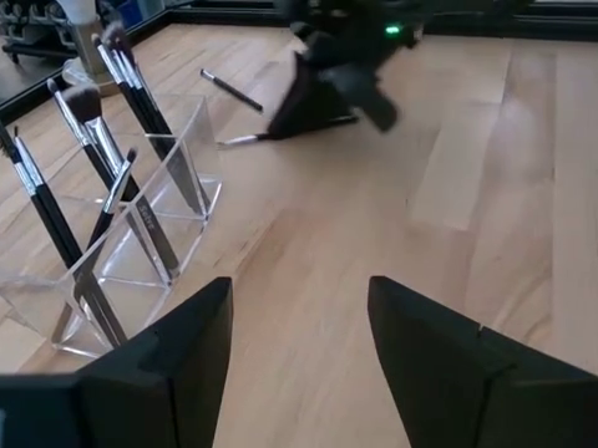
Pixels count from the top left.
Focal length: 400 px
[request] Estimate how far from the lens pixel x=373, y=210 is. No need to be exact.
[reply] 0.31 m
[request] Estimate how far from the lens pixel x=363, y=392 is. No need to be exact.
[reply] 0.21 m
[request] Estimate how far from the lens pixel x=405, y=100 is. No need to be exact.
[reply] 0.43 m
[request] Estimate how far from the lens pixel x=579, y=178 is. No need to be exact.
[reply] 0.32 m
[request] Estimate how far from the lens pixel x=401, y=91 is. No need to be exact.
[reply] 0.44 m
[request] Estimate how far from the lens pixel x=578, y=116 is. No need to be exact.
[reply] 0.38 m
